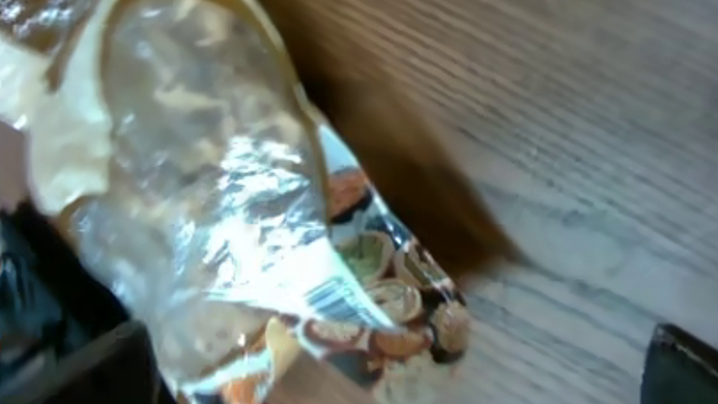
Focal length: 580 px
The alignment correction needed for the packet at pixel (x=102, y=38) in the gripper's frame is 9.7 cm to the left and 2.4 cm up.
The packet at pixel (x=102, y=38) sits 18.9 cm from the camera.
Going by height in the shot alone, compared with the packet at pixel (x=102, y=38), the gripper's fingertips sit lower.
